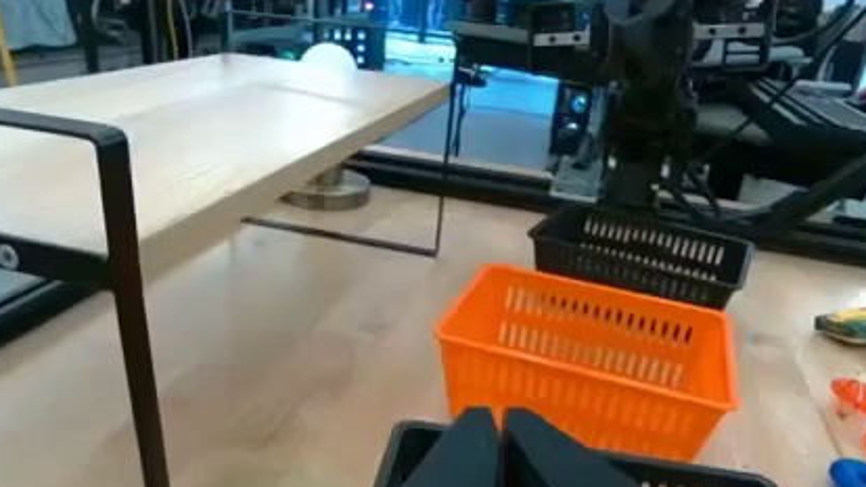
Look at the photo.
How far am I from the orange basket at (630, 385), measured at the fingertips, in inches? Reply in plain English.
Straight-line range from the fingertips to the orange basket at (630, 385): 9.1 in.

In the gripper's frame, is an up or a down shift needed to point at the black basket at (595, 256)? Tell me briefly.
Go down.

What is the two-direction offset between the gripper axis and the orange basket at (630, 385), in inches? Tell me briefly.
You'd move 3.3 in right and 3.5 in down.

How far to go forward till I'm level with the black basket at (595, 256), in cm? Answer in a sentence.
For the fingertips to be even with the black basket at (595, 256), the arm must advance 39.2 cm.

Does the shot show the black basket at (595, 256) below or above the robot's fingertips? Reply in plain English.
The black basket at (595, 256) appears above the robot's fingertips in the shot.

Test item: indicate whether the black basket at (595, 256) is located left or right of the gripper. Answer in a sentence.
To reach the black basket at (595, 256), the hand has to go right.

